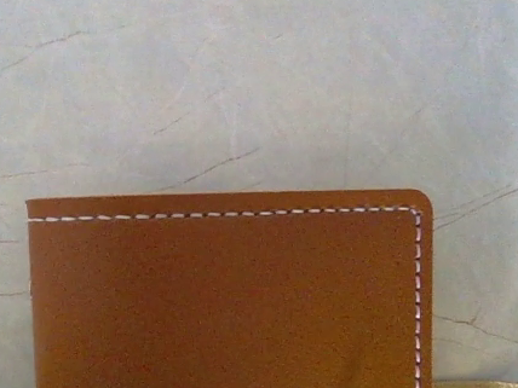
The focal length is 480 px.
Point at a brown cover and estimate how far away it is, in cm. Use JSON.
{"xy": [225, 337], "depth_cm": 8.3}
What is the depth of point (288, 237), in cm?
8.3
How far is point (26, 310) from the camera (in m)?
0.097
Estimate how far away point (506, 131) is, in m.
0.105
